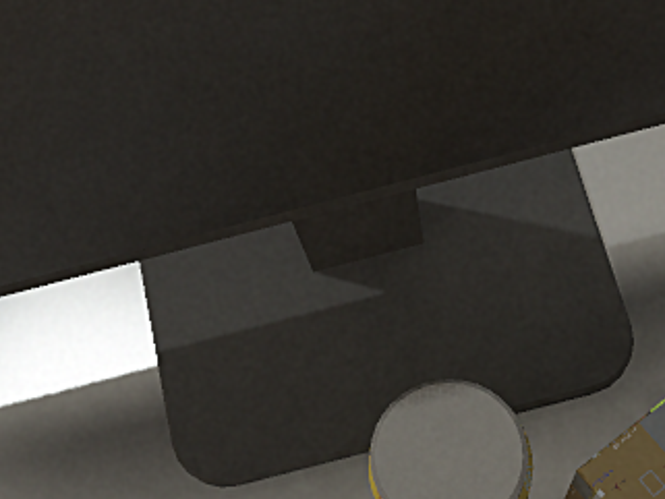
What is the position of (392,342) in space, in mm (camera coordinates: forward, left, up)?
(504, -28, -44)

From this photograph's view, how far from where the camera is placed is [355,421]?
1.616ft

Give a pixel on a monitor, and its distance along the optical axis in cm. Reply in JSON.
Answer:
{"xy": [297, 73], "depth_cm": 34.8}

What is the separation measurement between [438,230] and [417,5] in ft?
0.675

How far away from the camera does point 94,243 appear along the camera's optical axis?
42.3 cm

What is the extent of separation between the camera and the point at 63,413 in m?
0.524

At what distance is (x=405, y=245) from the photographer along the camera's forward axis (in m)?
0.518

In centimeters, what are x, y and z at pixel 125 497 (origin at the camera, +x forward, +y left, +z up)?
(50.4, 9.7, -11.6)

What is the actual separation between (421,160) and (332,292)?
117 mm

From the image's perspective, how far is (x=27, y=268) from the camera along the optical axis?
0.430m

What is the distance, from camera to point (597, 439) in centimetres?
48.4

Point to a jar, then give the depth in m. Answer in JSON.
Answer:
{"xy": [452, 473], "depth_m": 0.379}

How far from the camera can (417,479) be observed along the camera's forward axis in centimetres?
38.0

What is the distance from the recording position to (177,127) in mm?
361
